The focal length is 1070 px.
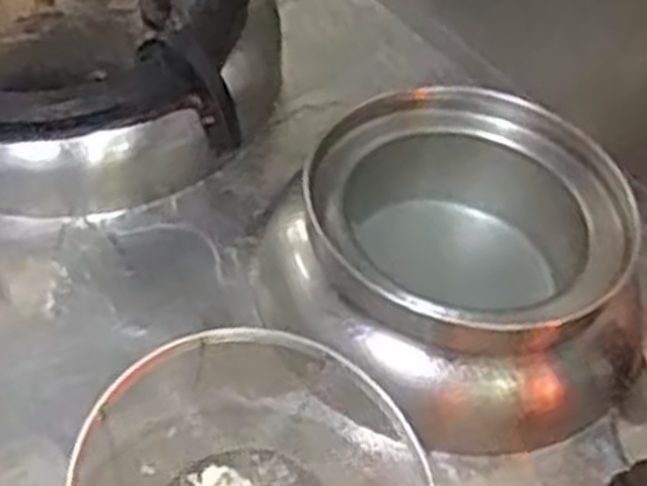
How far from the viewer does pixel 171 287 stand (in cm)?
109.0

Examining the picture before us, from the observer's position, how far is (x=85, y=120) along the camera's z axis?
1119 millimetres

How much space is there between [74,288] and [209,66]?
28.8cm

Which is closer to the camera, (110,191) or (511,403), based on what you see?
(511,403)

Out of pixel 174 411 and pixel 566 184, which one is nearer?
pixel 174 411

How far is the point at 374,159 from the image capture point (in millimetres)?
1121

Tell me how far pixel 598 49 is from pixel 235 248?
30.12 inches

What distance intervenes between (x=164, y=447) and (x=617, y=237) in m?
0.461

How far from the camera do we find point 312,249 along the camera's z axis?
115.3 centimetres

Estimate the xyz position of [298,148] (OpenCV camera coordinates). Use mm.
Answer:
(-30, -112, 1260)

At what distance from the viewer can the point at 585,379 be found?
1041 mm

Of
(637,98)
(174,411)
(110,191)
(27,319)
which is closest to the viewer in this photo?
(174,411)

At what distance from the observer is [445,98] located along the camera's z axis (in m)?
1.116

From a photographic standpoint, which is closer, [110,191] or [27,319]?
[27,319]

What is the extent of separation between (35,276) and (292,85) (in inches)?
16.55

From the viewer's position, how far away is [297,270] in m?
1.152

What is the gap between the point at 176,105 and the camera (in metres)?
1.146

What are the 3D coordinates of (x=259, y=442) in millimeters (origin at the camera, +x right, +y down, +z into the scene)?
(-58, 178, 963)

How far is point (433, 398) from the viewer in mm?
1018

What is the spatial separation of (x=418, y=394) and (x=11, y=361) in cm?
39.1

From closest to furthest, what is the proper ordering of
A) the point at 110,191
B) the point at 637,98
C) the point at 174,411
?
the point at 174,411 → the point at 110,191 → the point at 637,98

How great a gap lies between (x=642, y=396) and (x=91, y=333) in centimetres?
52.5

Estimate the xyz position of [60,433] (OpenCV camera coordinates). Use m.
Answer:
(-0.242, 0.175, 0.966)
